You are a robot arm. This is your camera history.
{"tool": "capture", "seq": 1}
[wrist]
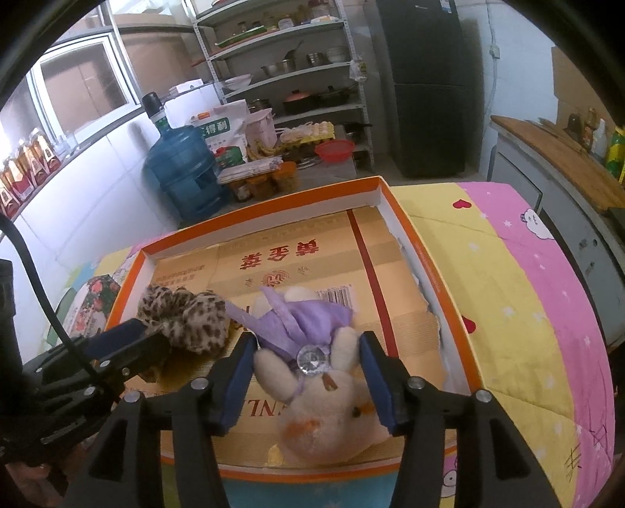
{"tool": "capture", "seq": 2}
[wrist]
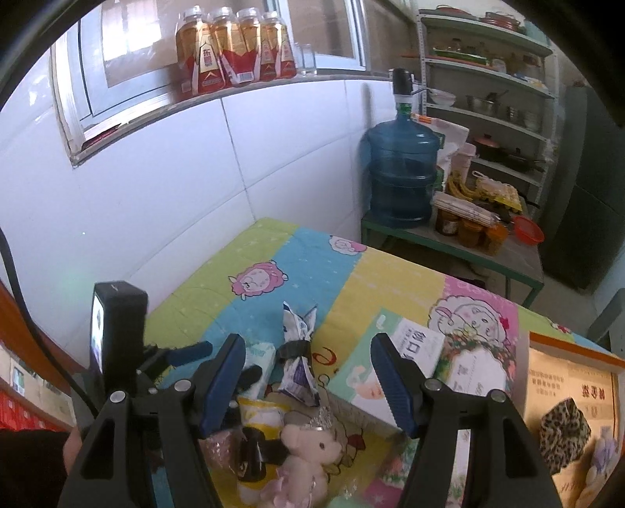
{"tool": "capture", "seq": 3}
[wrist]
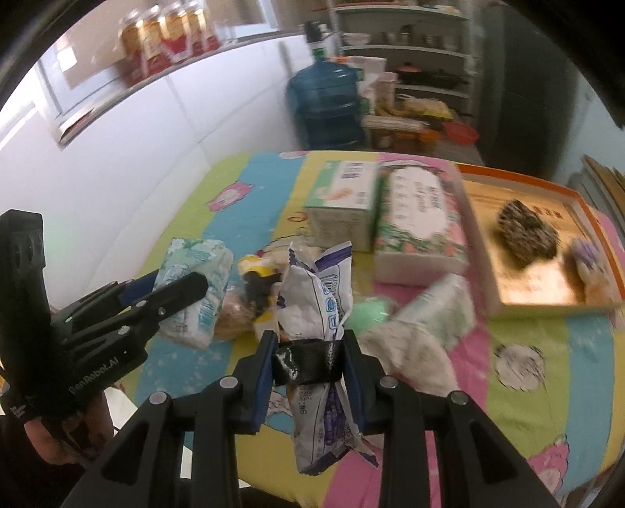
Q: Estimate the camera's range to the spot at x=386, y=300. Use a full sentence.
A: From the viewpoint of this photo, the spot at x=386, y=300 is 19.6 centimetres away.
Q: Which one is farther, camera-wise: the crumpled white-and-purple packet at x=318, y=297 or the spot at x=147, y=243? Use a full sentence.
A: Looking at the crumpled white-and-purple packet at x=318, y=297 and the spot at x=147, y=243, the one further back is the spot at x=147, y=243.
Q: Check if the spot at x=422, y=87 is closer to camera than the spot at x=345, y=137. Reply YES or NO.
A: NO
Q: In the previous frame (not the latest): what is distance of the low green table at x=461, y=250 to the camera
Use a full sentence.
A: The camera's distance to the low green table at x=461, y=250 comes out to 74.5 centimetres.
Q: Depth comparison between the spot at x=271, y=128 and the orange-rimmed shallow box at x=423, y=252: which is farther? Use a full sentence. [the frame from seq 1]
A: From the camera's viewpoint, the farther of the spot at x=271, y=128 and the orange-rimmed shallow box at x=423, y=252 is the spot at x=271, y=128.
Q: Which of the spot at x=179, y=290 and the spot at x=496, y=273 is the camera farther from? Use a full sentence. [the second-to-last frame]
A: Comparing how far the spot at x=179, y=290 and the spot at x=496, y=273 are from the camera, the farther is the spot at x=496, y=273.
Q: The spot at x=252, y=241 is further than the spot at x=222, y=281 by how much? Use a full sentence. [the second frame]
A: The depth of the spot at x=252, y=241 exceeds that of the spot at x=222, y=281 by 6.3 centimetres.
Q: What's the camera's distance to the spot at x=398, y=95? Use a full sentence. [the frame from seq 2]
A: The photo places the spot at x=398, y=95 at a depth of 59.3 centimetres.
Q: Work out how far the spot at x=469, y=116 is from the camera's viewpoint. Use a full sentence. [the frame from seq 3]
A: In camera coordinates, the spot at x=469, y=116 has a depth of 125.8 centimetres.
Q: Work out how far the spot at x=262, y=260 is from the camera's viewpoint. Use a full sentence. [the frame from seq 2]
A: The camera is separated from the spot at x=262, y=260 by 37.8 centimetres.
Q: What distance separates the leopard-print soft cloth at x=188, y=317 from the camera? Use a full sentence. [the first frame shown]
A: From the lens, the leopard-print soft cloth at x=188, y=317 is about 16.0 centimetres away.
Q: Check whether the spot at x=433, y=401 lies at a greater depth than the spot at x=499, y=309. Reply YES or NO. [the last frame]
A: NO
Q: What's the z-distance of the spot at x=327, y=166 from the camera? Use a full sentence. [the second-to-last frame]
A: The spot at x=327, y=166 lies at roughly 63.6 centimetres from the camera.
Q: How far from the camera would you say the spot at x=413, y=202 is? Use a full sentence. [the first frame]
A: The spot at x=413, y=202 lies at roughly 22.9 centimetres from the camera.
